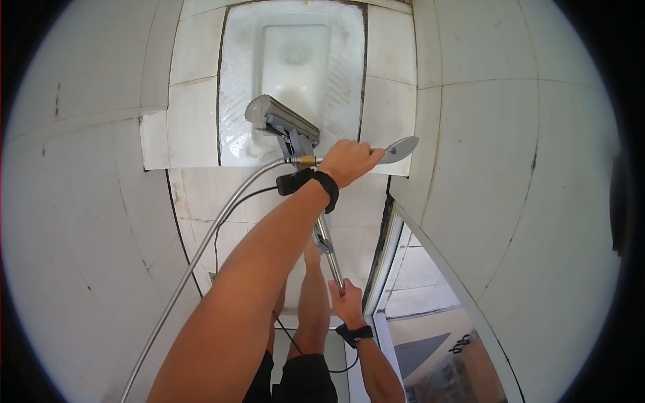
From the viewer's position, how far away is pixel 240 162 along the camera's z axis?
1.972ft

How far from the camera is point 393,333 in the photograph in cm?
114.8

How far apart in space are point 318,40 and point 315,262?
853 mm

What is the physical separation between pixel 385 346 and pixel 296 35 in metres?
1.414

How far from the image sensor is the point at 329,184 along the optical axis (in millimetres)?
307

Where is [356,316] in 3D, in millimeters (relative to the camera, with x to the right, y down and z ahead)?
(102, 258, 418)

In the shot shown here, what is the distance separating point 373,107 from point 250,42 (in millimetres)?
416

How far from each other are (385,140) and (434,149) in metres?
0.157

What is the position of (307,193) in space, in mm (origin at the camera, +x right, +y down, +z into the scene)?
(-6, -15, 271)

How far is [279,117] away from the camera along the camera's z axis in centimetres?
36.3

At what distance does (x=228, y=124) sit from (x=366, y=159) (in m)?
0.436

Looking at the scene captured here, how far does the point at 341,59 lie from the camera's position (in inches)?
18.71

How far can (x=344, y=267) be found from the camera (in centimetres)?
96.0

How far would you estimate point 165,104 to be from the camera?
0.491 m

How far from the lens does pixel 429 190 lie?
0.483 metres

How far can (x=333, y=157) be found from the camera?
0.333m

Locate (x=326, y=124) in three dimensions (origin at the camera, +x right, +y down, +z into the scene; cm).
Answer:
(4.1, -23.0, 55.8)

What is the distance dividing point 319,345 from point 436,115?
67.3 cm
